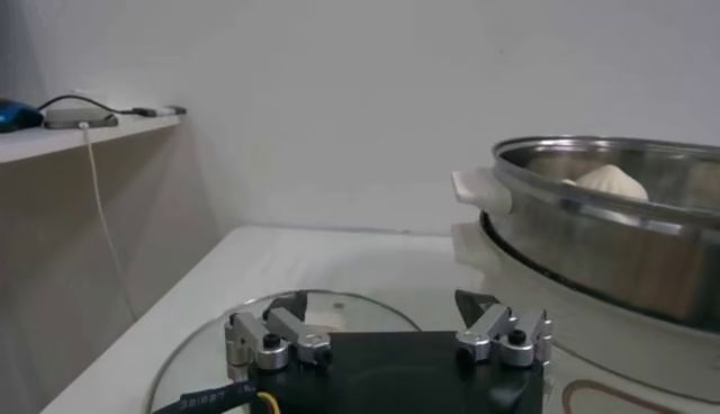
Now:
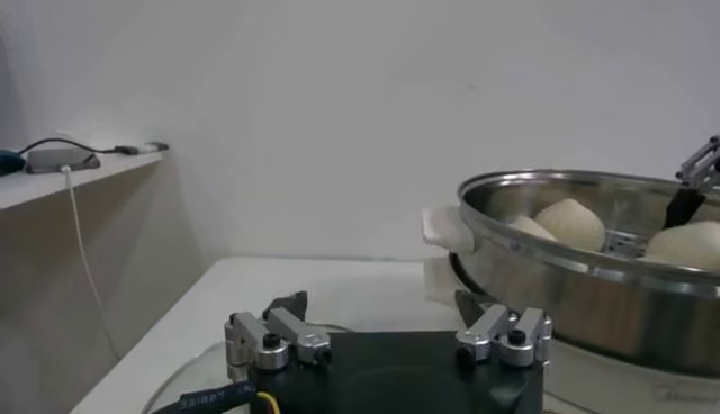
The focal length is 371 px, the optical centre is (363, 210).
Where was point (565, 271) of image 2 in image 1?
[614, 225]
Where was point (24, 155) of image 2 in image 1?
[42, 111]
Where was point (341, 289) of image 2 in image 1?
[359, 258]
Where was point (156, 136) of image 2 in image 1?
[174, 100]
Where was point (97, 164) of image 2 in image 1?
[115, 123]
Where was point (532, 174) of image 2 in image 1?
[572, 141]
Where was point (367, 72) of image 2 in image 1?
[392, 33]
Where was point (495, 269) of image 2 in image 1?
[533, 228]
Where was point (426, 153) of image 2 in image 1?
[451, 121]
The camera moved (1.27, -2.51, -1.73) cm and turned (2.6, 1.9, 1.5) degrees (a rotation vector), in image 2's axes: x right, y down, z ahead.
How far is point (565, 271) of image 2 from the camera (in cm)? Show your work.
In image 1: (614, 225)
Lens distortion: small
Corrected for the turn = (614, 225) rotated by (-2.6, -1.9, -1.5) degrees = (598, 235)
Disparity in y = 235 - 271 = -36 px
Pixels from centre = 235 - 210 = 25 px
Depth = (focal length * move down - pixels from centre * move ahead) / disparity = (371 * (-2.51) - 25 * (-1.73)) / (-36) = (-931.21 - (-43.25)) / (-36) = -887.96 / (-36) = 24.7 cm
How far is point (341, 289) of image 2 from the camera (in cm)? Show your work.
In image 1: (359, 258)
Lens distortion: small
Corrected for the turn = (359, 258) rotated by (-2.6, -1.9, -1.5) degrees = (348, 276)
Disparity in y = 276 - 289 = -13 px
Pixels from centre = 276 - 210 = 66 px
Depth = (focal length * move down - pixels from centre * move ahead) / disparity = (371 * (-2.51) - 66 * (-1.73)) / (-13) = (-931.21 - (-114.18)) / (-13) = -817.03 / (-13) = 62.8 cm
